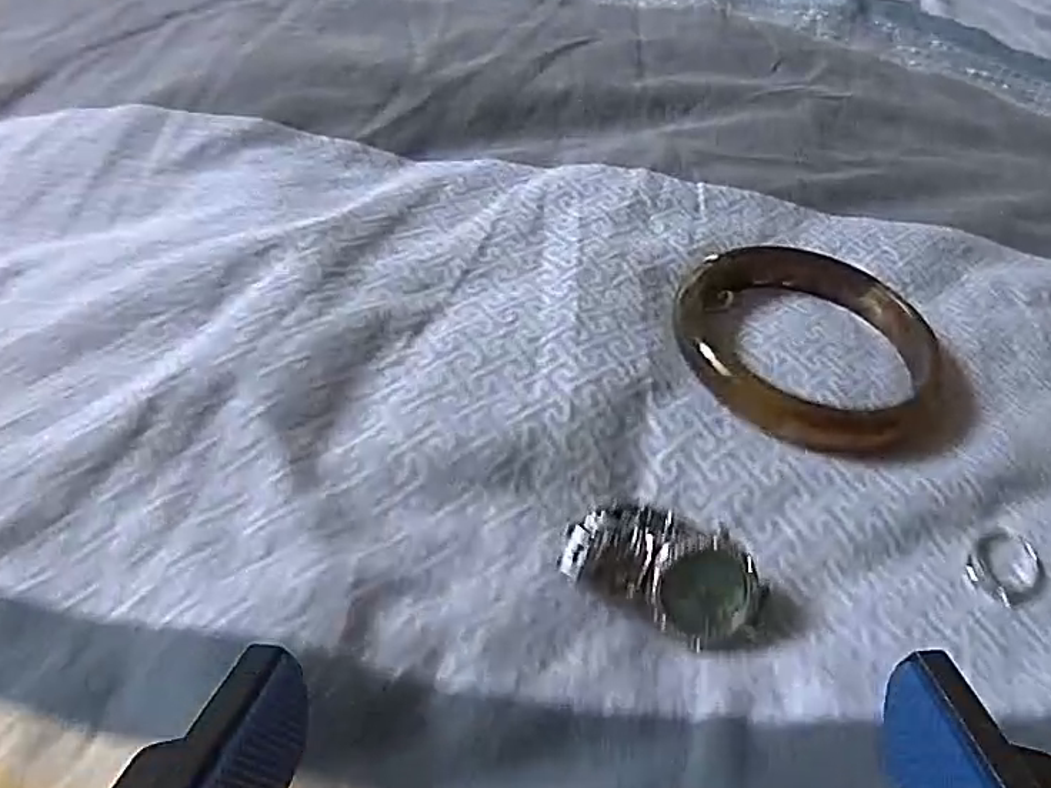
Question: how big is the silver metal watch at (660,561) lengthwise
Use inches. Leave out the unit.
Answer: 1.7

